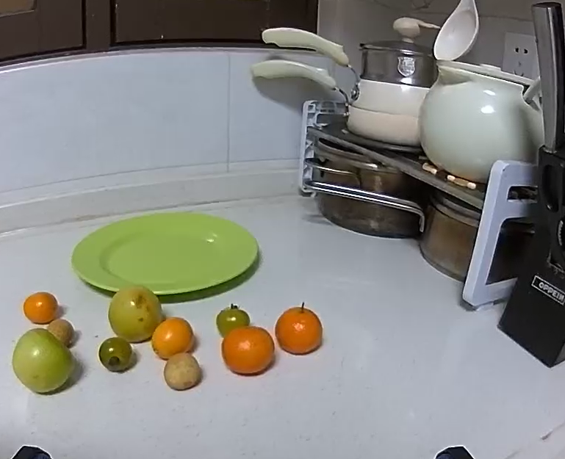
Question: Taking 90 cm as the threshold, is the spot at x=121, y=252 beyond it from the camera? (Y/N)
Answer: N

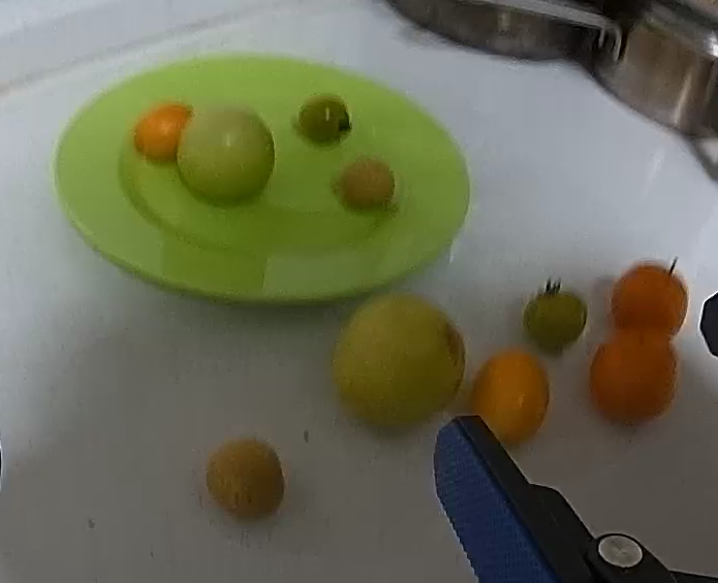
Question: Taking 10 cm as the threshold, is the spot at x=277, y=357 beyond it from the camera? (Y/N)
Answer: Y

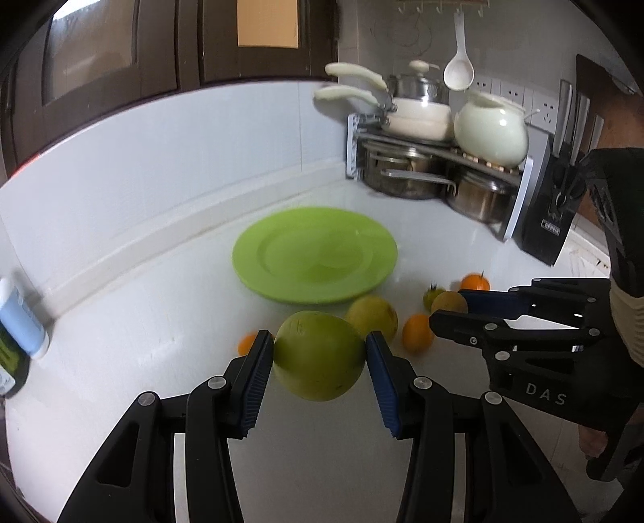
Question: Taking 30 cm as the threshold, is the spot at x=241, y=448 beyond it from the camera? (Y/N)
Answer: N

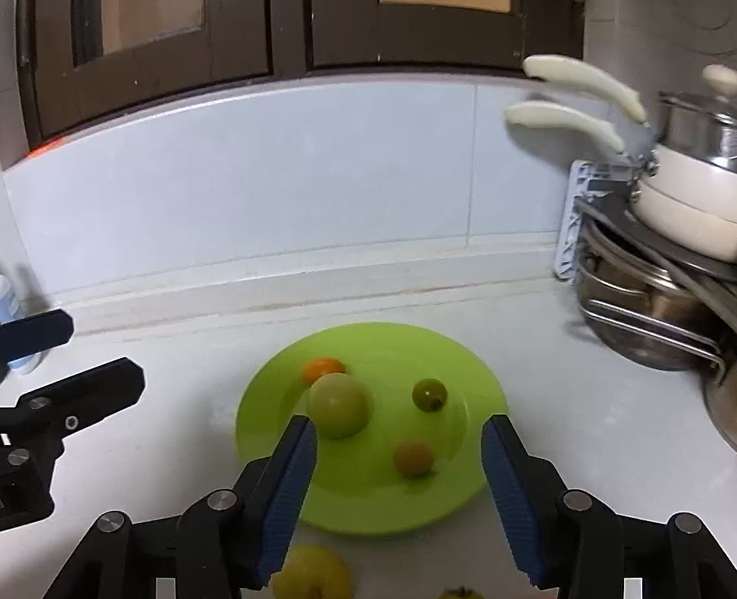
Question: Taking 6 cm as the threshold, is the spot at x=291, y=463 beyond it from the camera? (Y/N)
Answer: Y

